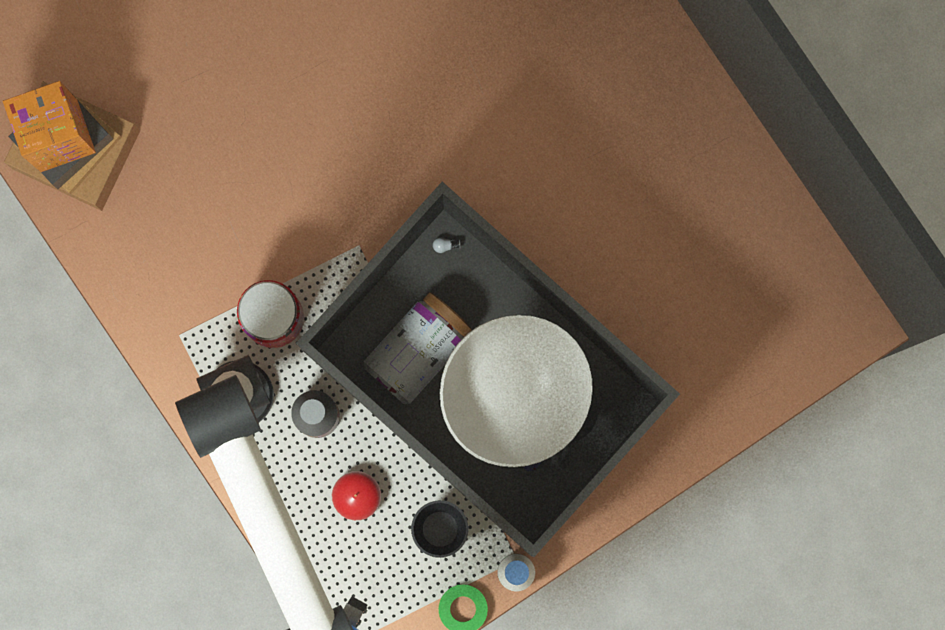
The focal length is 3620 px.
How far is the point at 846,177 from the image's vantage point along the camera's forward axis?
4.184m

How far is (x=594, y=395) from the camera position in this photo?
4.414 metres

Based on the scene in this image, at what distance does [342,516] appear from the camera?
447.0 centimetres

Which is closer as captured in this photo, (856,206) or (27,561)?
(856,206)

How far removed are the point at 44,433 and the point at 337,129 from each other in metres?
0.941

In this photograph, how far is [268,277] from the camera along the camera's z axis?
4.523 m

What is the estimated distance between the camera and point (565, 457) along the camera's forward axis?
4.392 meters

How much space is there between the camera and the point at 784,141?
4453 millimetres

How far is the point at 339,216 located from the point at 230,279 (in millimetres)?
157

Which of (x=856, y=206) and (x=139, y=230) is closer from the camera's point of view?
(x=856, y=206)

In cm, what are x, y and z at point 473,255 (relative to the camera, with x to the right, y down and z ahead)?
(0.1, -7.4, 452.0)

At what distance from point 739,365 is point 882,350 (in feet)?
0.591

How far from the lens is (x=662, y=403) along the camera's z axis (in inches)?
168.99

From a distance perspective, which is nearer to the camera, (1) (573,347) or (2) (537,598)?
(1) (573,347)

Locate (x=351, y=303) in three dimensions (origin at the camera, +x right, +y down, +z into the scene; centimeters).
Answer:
(-14.8, -1.4, 440.3)

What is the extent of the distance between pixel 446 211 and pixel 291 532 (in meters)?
0.805

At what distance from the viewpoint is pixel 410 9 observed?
4.544 metres
